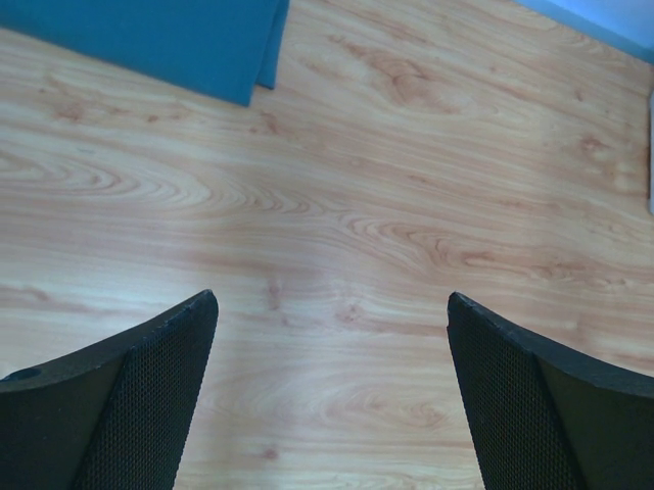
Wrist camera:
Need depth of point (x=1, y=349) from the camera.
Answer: Estimated at 13.5 inches.
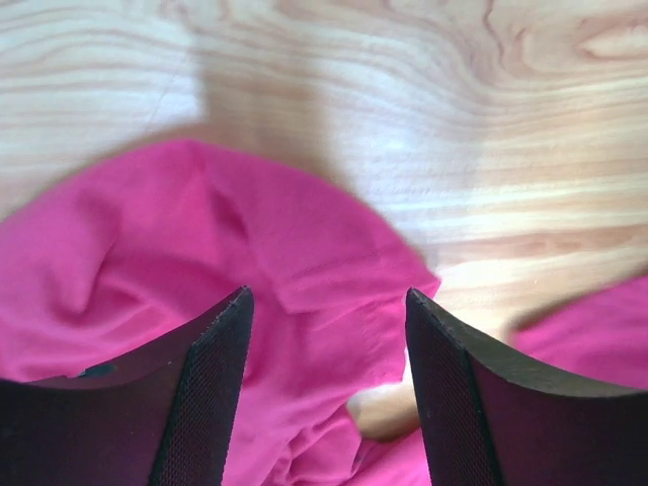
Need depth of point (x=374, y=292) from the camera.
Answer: Estimated at 7.3 inches.
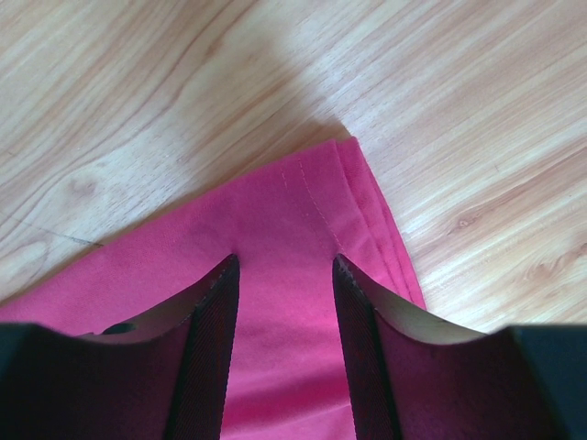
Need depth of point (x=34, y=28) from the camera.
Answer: Estimated at 4.2 inches.
